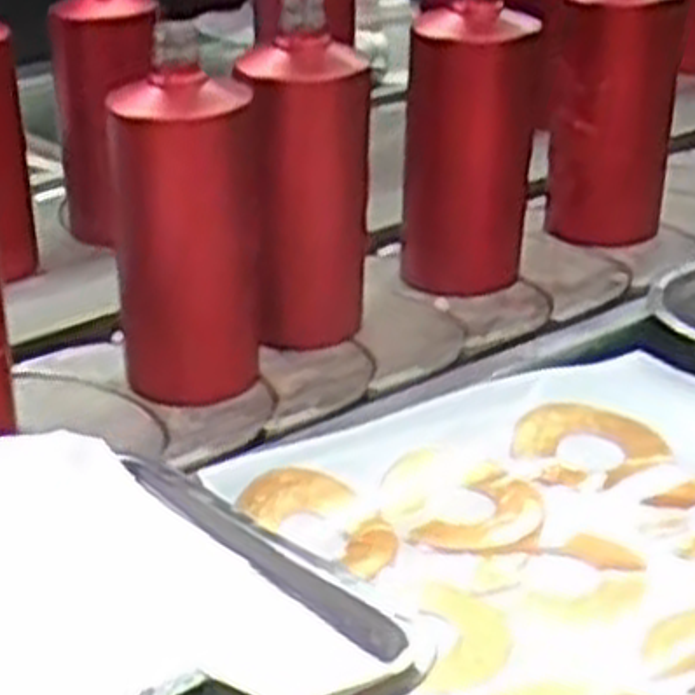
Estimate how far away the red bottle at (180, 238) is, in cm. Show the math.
Endpoints: (175, 21), (189, 407)
Actual span ≈ 22.9 cm
Apparent span = √((189 − 175)² + (407 − 21)²) = 386 px
Focal length ≈ 1330 px
Depth = focal length × actual span / apparent span = 1330 × 22.9 / 386 = 78.9 cm
